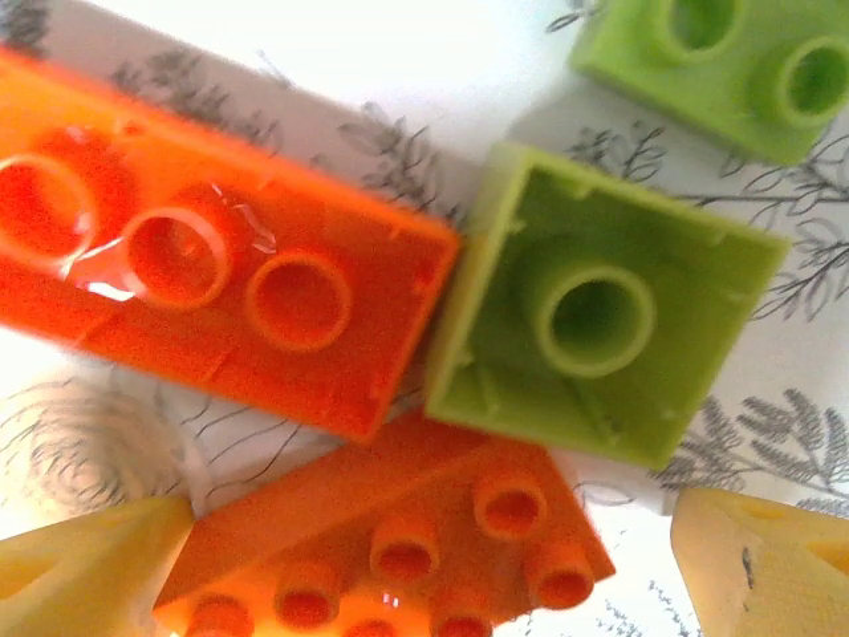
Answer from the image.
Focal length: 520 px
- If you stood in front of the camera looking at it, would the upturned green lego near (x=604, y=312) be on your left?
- Yes.
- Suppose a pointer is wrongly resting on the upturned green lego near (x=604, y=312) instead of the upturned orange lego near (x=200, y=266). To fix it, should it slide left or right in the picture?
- Left.
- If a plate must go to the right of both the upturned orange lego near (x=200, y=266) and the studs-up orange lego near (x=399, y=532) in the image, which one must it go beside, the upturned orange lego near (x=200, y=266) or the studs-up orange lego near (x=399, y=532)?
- The studs-up orange lego.
